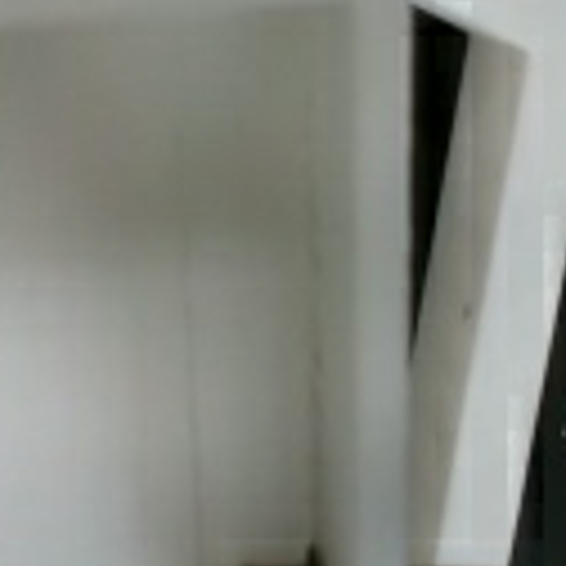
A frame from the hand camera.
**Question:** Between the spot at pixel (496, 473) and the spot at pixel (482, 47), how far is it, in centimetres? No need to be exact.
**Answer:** Roughly 6 centimetres.

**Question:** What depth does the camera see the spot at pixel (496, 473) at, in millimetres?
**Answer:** About 178 millimetres.

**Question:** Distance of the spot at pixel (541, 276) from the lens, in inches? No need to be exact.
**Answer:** Roughly 7 inches from the viewpoint.

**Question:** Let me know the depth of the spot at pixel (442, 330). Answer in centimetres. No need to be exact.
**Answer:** 19 centimetres, roughly.

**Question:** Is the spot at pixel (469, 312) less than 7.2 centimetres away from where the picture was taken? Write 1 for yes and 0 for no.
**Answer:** 0

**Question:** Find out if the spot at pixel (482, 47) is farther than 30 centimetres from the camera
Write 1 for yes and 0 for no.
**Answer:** 0

